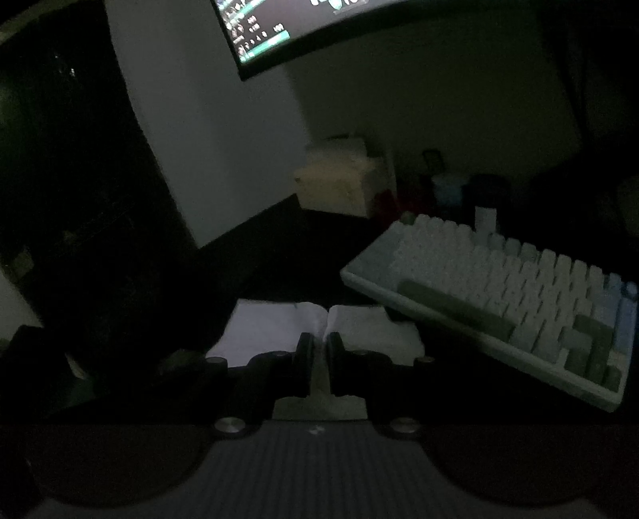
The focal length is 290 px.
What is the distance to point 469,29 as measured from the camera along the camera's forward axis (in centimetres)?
28.6

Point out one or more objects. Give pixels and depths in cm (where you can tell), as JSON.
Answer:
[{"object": "white tissue", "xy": [271, 331]}, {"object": "tissue box", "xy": [340, 187], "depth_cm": 44.7}, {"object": "pale keyboard", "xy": [519, 295], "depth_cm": 21.6}]

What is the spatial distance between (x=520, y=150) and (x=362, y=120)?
0.30 m

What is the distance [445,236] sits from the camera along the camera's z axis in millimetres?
308

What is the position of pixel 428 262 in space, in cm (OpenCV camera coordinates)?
(11.4, 0.0, 28.9)

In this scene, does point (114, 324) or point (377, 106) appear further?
point (377, 106)

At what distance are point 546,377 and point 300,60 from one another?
0.66 meters

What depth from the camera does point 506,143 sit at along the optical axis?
0.36 m

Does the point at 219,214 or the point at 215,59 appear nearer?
the point at 215,59

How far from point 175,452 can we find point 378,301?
0.871 feet

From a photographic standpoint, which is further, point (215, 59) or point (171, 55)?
point (171, 55)

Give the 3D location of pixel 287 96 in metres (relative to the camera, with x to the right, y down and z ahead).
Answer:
(-0.070, -0.385, 0.607)

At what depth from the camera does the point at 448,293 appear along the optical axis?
251 millimetres

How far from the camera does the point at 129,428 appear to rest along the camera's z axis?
46 mm

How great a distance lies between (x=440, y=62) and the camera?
352mm

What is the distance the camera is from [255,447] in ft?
0.16

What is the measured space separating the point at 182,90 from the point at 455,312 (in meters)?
1.10

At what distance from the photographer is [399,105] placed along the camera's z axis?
45.1cm
